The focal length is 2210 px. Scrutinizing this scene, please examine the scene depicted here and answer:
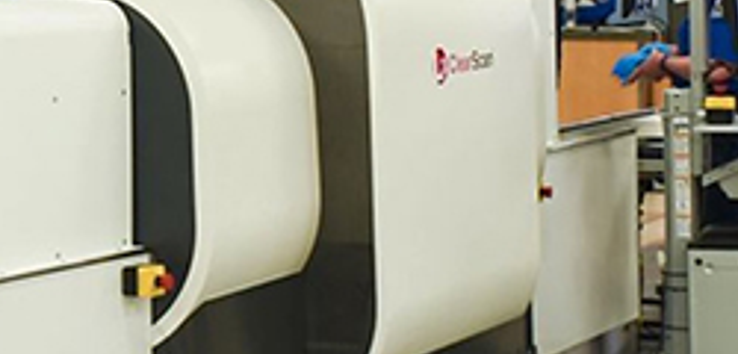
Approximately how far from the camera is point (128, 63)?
4.56m

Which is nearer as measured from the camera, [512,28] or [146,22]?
[146,22]

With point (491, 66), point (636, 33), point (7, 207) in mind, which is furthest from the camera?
point (636, 33)

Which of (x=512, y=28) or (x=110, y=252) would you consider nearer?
(x=110, y=252)

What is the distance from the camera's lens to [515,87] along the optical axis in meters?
5.59

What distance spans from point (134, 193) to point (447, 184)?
881 mm

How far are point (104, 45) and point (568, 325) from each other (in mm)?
2330

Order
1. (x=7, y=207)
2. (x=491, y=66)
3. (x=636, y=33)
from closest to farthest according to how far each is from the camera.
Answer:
(x=7, y=207), (x=491, y=66), (x=636, y=33)

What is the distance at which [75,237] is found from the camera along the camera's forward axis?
14.5ft

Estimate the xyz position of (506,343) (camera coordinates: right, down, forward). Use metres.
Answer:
(0.36, 0.43, 5.74)

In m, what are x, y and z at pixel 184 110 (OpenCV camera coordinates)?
(-0.38, -0.14, 4.57)

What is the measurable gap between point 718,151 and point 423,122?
1.45 meters

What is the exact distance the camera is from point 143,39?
180 inches

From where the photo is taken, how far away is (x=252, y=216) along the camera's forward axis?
471cm

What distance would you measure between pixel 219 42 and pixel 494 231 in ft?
3.56

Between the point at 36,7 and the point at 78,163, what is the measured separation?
320mm

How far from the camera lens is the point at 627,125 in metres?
6.68

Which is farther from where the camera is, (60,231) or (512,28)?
(512,28)

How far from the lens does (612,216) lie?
666 centimetres

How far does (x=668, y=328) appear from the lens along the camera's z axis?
5.85 meters

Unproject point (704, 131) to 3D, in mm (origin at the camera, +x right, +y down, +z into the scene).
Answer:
(880, -120, 5782)

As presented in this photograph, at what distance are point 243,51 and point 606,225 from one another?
219 centimetres

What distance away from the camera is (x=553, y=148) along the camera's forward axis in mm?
6153
